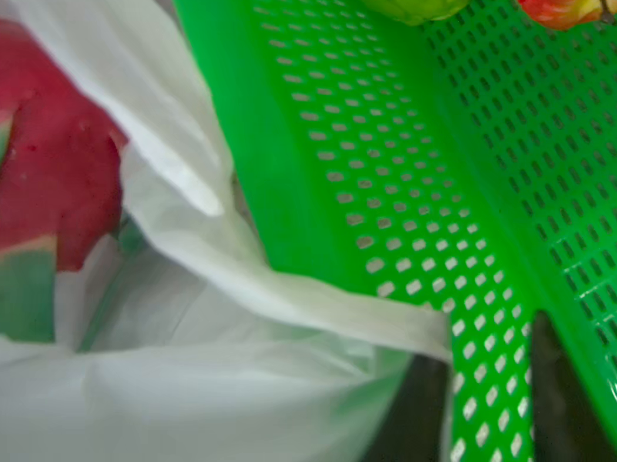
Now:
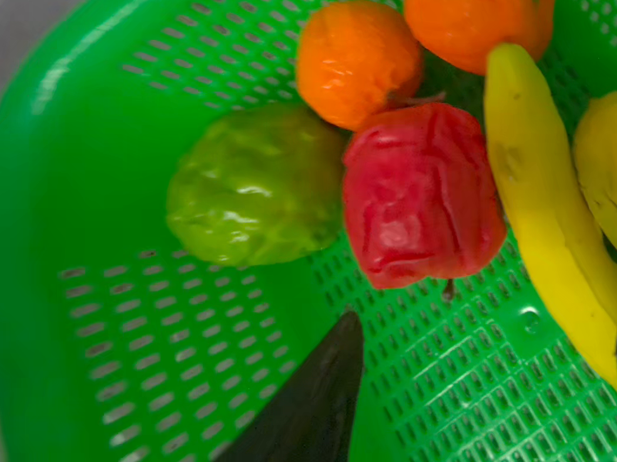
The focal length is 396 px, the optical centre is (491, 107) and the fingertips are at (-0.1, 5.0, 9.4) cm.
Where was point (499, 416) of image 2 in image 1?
out of view
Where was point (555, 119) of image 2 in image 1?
out of view
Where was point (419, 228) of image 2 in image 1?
out of view
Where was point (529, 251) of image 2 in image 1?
out of view
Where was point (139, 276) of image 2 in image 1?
[298, 4]
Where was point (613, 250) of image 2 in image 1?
out of view
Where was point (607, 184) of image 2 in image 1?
out of view
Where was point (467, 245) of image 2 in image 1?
out of view
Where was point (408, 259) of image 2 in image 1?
out of view
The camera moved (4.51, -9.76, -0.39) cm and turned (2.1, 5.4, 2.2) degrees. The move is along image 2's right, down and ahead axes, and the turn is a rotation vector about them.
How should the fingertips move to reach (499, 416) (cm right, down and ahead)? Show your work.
Match in image 1: out of view, so can't triangulate
Depth ≈ 18.0 cm
Right of the camera ≈ 0.4 cm
Down from the camera ≈ 13.2 cm
Offset = (right, down, depth) - fingertips = (0.4, 13.2, 18.0) - (-0.1, 5.0, 9.4) = (0.5, 8.2, 8.6) cm
If I closed now, would that point be between the fingertips? no
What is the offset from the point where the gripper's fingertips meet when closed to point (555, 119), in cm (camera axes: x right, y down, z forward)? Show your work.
Match in image 1: out of view, so can't triangulate
Depth ≈ 14.9 cm
Right of the camera = (x - centre x) × depth / focal length = (555 - 491) × 14.9 / 396 = 2.4 cm
Down from the camera = (y - centre y) × depth / focal length = (119 - 107) × 14.9 / 396 = 0.5 cm
Offset = (right, down, depth) - fingertips = (2.4, 0.5, 14.9) - (-0.1, 5.0, 9.4) = (2.5, -4.5, 5.5) cm
If I closed now, would that point be between the fingertips? no
